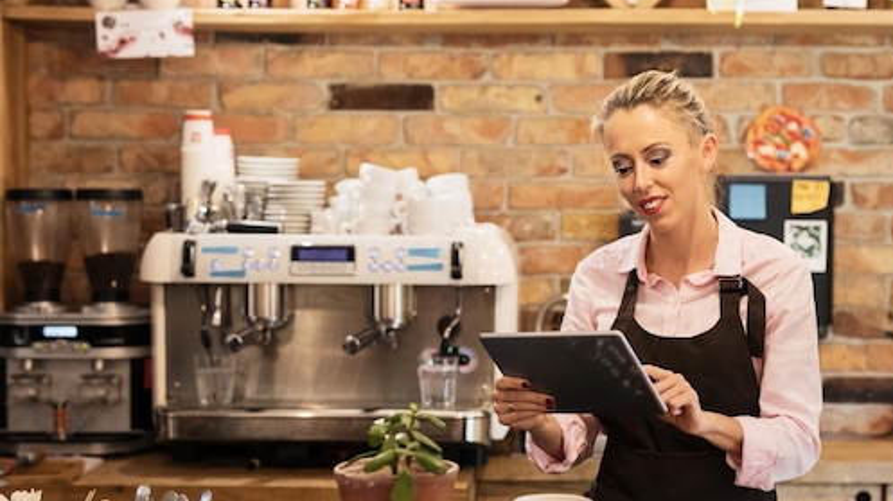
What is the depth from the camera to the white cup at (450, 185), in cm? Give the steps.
Edges: (425, 184), (469, 183)
Physical span parallel to the image plane ≈ 11.3 cm
Apparent span = √((469 − 425)² + (184 − 183)²) = 44 px
Focal length ≈ 1550 px
Depth = focal length × physical span ÷ apparent span = 1550 × 11.3 ÷ 44 = 398.1 cm
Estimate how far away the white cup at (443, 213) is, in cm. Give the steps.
Edges: (406, 217), (473, 217)
Physical span parallel to the image plane ≈ 16.4 cm
Apparent span = 473 − 406 = 67 px
Depth = focal length × physical span ÷ apparent span = 1550 × 16.4 ÷ 67 = 379.4 cm
